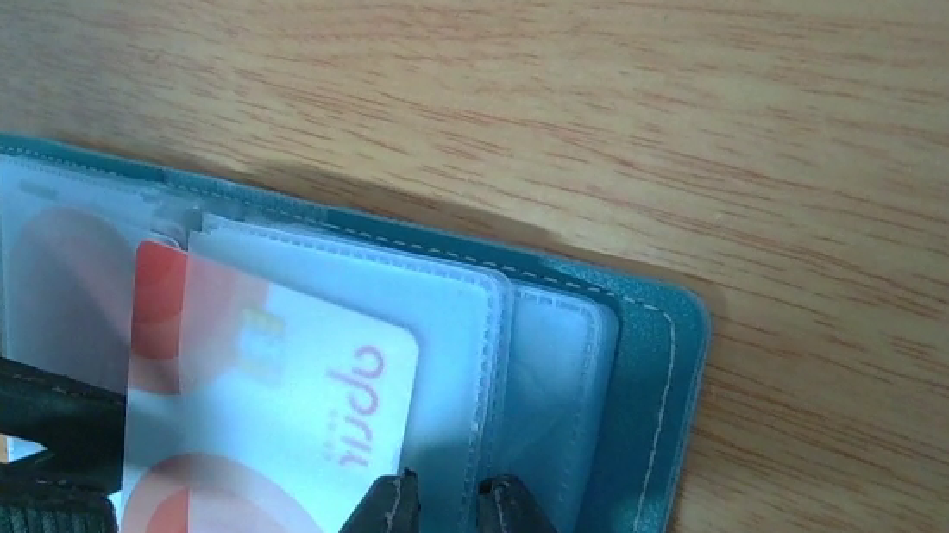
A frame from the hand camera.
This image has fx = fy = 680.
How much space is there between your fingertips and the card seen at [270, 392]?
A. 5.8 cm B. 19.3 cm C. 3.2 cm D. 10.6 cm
C. 3.2 cm
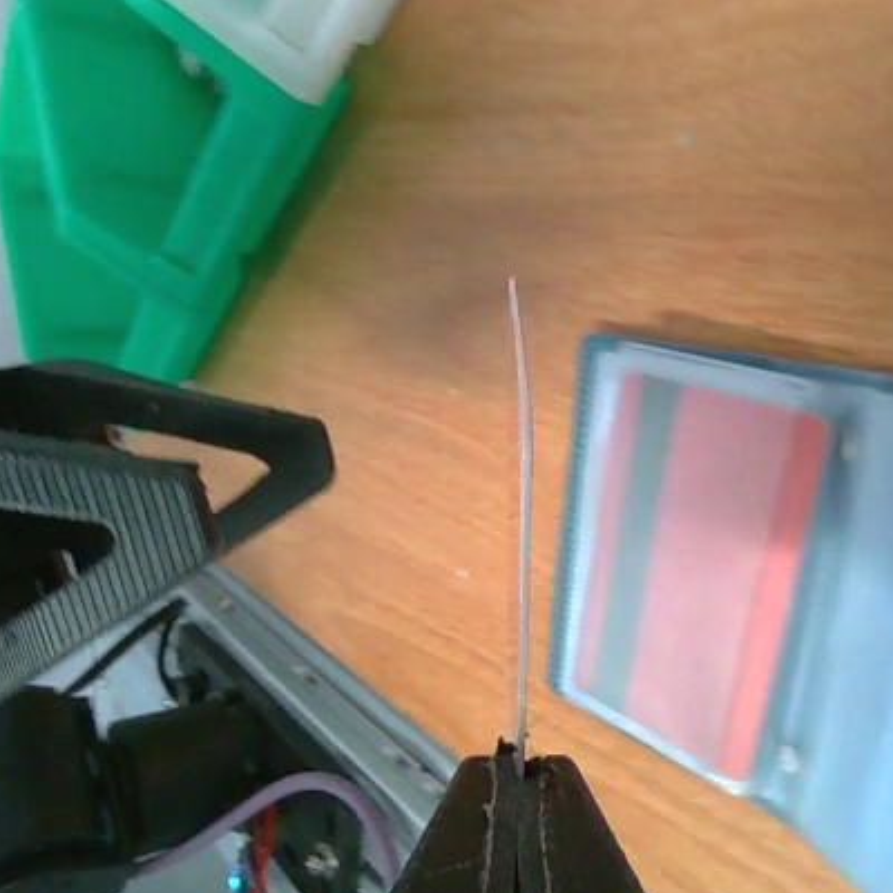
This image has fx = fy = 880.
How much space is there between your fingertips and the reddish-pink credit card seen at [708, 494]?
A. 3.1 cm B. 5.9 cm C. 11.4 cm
C. 11.4 cm
